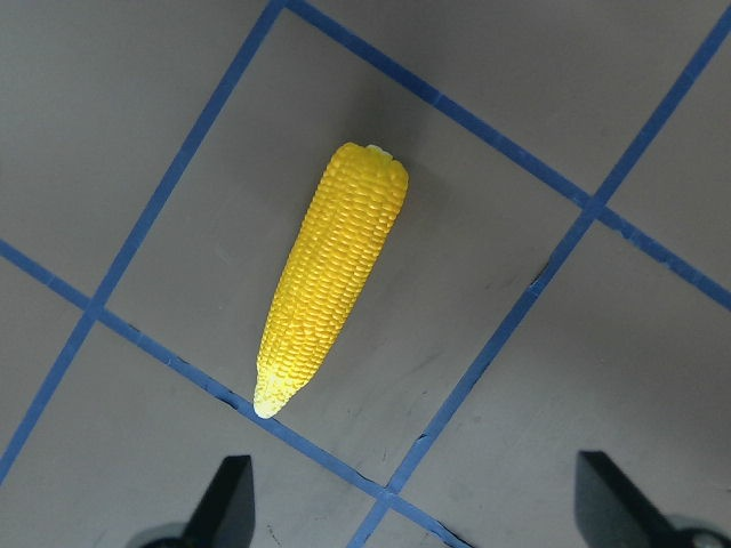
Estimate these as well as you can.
Give me the width of the corn @ [354, 210], please. 46 mm.
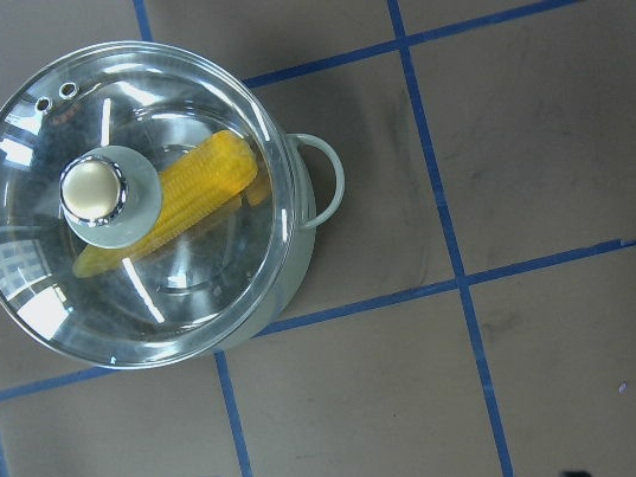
Give me the width of the lid @ [115, 109], please. 239 mm.
